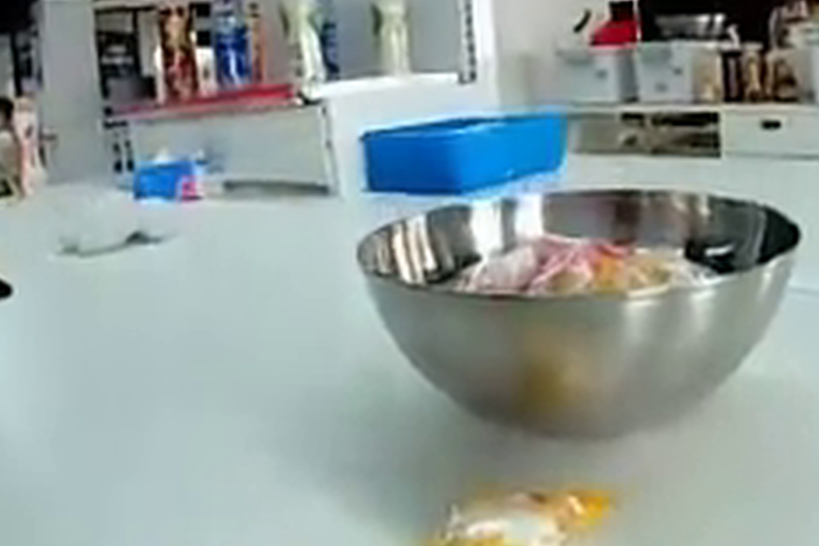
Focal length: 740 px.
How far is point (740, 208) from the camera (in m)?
0.359
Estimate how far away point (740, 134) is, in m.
2.358
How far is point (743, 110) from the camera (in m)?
2.336
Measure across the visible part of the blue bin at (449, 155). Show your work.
Physical span ≈ 31.4 cm
Edge pixels: (369, 167), (564, 143)
Apparent span = √((564 − 369)² + (167 − 143)²) = 196 px
